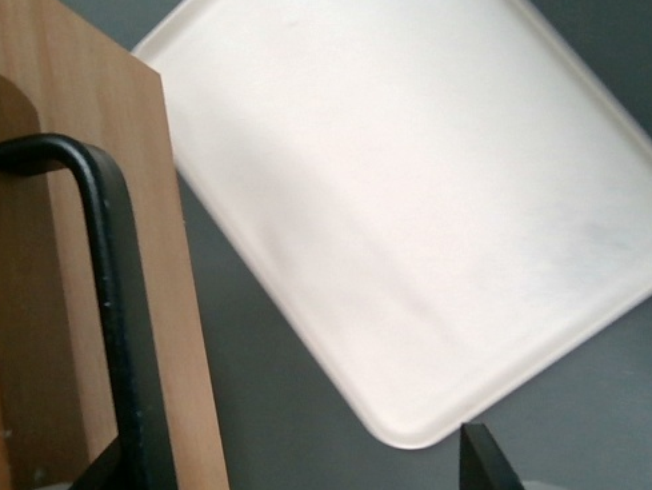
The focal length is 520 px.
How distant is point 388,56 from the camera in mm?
387

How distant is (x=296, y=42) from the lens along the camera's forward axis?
40.3 centimetres

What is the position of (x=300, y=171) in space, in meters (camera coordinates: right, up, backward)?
(-0.019, 0.057, -0.401)

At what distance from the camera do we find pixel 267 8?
409mm

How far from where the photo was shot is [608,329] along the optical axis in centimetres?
34.9

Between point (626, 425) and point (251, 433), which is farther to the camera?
point (251, 433)

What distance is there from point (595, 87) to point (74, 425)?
0.369m

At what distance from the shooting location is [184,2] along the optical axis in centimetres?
42.4

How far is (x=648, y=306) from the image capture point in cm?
34.4

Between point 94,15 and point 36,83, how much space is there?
1.079ft

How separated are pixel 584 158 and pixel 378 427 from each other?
0.805 feet

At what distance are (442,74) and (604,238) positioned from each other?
164mm

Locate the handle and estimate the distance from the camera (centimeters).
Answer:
[123, 338], 12.3 centimeters

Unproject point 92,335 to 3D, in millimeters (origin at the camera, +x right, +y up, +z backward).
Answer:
(-75, -29, -165)

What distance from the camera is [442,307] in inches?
14.76

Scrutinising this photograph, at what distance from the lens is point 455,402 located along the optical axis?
0.371m

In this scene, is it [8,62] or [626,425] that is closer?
[8,62]

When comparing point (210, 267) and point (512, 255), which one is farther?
point (210, 267)
